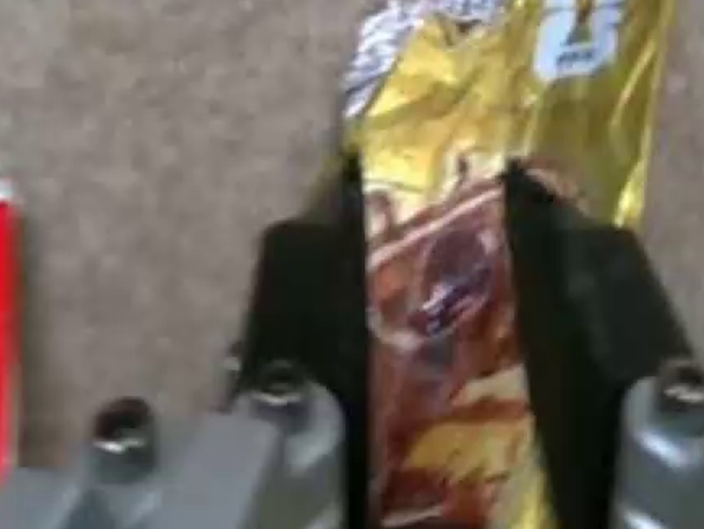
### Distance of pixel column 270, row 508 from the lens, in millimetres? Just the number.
75

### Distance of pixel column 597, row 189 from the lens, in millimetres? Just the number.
174

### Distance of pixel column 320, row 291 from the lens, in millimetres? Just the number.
103

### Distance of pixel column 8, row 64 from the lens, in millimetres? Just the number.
205

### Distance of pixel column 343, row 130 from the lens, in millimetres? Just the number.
191

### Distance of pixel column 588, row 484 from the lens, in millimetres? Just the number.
90

